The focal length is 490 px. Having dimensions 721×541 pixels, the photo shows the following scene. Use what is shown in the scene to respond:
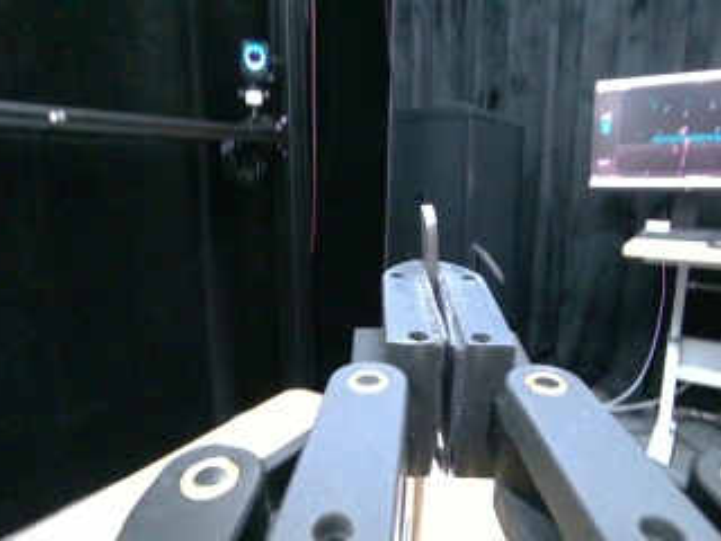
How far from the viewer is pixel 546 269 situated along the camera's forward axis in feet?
6.824

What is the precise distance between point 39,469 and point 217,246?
0.695 meters

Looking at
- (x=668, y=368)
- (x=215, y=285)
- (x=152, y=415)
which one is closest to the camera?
(x=152, y=415)

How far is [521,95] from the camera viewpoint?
2.040m

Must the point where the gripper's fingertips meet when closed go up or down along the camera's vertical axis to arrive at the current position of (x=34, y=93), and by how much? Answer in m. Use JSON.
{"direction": "up", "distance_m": 0.391}

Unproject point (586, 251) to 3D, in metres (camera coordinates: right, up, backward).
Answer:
(0.929, 0.078, -1.954)

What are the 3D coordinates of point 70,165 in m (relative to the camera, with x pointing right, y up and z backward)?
(-0.653, 0.237, -1.134)

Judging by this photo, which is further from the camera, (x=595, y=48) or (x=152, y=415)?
(x=595, y=48)

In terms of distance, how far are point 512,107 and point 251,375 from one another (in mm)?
1523

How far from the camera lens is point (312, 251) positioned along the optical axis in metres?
1.644

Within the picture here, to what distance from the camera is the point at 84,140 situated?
3.781 feet

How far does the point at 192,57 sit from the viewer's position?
136.7 cm

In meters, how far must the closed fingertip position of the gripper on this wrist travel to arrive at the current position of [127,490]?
0.536

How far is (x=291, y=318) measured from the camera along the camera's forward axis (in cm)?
164.0

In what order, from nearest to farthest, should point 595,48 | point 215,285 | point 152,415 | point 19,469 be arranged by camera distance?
point 19,469, point 152,415, point 215,285, point 595,48

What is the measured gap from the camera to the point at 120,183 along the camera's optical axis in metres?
1.228

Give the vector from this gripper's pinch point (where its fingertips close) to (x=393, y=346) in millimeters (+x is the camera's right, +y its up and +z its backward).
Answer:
(-10, -4, 33)

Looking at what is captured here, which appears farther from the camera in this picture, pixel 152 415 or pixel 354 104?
pixel 354 104

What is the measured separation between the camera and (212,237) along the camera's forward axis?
1.462 m

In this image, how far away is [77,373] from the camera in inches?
46.87

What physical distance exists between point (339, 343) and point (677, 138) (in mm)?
1304

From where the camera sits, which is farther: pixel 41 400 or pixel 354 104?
pixel 354 104

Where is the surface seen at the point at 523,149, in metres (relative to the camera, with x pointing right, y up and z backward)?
(0.689, 0.507, -2.022)

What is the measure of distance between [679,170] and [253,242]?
55.17 inches

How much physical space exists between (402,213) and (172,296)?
2.598 feet

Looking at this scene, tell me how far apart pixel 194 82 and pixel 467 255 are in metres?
0.968

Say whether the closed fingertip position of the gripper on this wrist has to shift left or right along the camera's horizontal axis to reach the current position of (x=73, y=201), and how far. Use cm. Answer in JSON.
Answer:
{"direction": "left", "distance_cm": 66.9}
